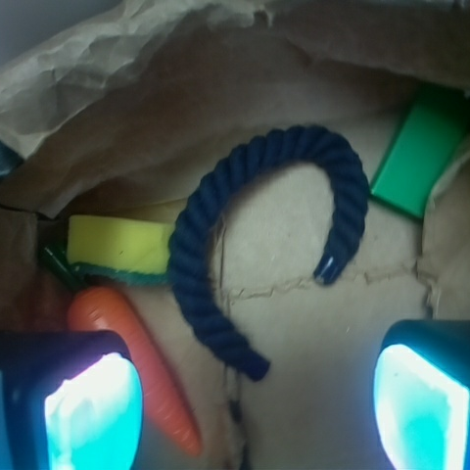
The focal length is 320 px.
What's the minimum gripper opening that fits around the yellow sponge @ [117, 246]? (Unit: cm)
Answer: Around 2.8 cm across.
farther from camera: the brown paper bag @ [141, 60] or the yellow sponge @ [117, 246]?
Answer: The farther one is the yellow sponge.
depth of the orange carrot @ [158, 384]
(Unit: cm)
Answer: Depth: 15.3 cm.
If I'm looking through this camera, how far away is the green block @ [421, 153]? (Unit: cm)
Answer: 15.5 cm, roughly.
